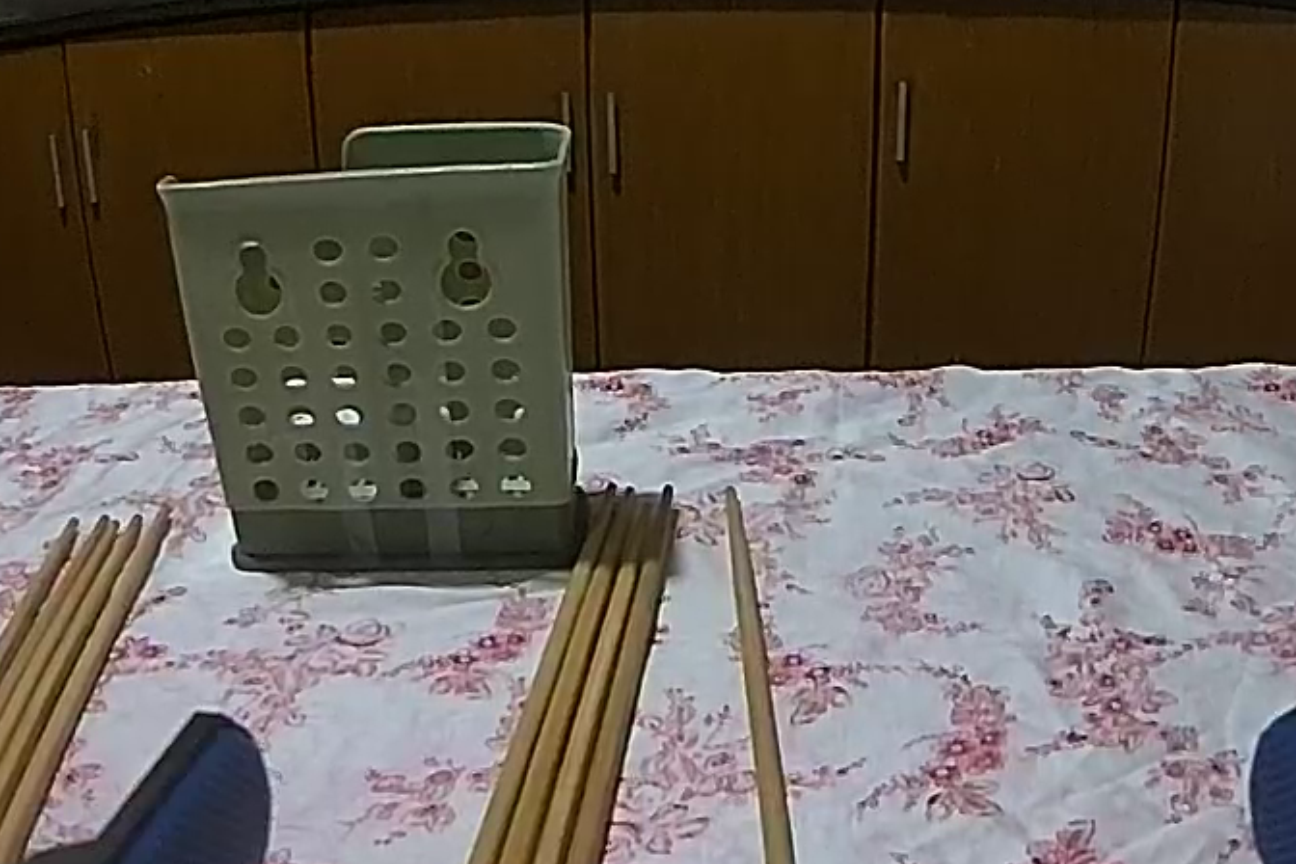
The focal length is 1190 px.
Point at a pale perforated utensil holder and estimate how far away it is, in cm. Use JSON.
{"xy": [371, 317], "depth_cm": 36.2}
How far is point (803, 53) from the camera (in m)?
1.495
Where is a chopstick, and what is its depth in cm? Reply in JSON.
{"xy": [564, 648], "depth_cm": 35.2}
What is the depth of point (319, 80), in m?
1.456
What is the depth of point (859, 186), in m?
1.570
